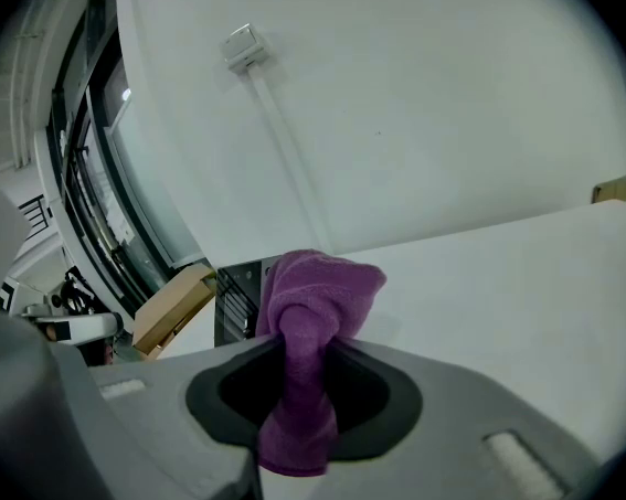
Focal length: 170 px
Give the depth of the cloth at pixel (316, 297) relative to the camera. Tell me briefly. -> 10 centimeters from the camera.
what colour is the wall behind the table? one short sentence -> The wall is white.
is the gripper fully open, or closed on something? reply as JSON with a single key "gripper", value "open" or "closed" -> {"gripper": "closed"}
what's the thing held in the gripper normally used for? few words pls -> wiping and cleaning surfaces
